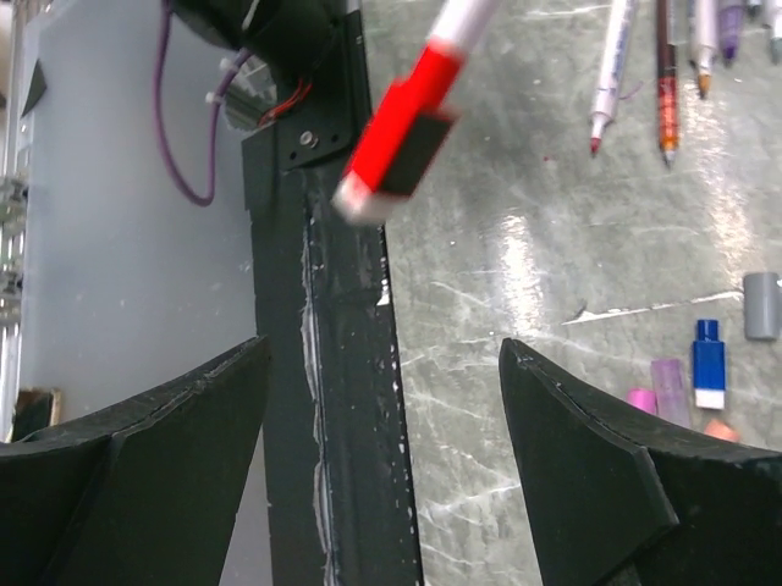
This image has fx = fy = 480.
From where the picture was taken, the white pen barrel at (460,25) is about 9 cm away.
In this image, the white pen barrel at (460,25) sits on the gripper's right.
